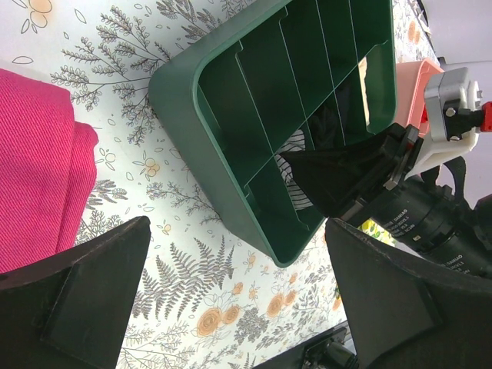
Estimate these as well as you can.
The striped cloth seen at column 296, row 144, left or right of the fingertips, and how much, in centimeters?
6.3 centimeters to the right or so.

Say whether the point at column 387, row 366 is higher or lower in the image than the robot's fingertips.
In the image, the point at column 387, row 366 appears lower than the robot's fingertips.

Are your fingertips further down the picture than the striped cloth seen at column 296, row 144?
Yes.

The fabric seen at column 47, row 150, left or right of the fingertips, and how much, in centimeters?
11.4 centimeters to the left or so.

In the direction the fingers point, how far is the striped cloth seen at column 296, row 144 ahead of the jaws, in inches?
The striped cloth seen at column 296, row 144: 6.6 inches.

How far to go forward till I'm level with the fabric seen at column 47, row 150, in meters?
Something like 0.049 meters.

